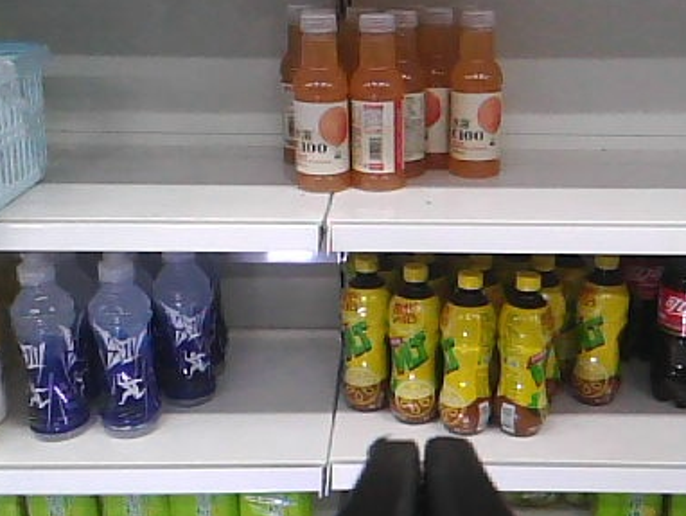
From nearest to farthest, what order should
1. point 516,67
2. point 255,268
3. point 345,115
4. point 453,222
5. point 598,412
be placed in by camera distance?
1. point 453,222
2. point 345,115
3. point 598,412
4. point 516,67
5. point 255,268

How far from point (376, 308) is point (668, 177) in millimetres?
399

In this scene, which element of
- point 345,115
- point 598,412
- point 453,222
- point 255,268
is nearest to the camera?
point 453,222

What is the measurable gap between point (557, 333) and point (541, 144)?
0.915 ft

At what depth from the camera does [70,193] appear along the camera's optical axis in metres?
1.049

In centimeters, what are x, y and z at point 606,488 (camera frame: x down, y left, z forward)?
(27.0, -30.7, 101.7)

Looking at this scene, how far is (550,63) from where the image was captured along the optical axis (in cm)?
121.0

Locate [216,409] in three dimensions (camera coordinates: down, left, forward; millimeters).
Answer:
(197, 165, 1174)

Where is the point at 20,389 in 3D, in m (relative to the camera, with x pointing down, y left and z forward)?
(0.144, 0.350, 1.008)

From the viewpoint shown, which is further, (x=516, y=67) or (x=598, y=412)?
(x=516, y=67)

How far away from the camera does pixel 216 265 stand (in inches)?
52.47

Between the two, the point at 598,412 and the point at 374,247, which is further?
the point at 598,412

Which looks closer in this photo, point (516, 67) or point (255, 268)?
point (516, 67)

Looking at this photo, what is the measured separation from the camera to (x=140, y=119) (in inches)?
49.87

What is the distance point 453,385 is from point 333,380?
225 millimetres

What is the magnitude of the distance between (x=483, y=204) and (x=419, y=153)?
0.468 feet

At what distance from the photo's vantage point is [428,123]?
1.115 m

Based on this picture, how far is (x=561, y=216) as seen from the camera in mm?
943

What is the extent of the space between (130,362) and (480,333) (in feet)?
1.292

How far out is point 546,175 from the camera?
1.100 metres

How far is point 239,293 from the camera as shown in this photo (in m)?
1.363

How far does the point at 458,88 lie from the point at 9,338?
22.90 inches

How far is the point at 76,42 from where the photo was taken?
49.01 inches
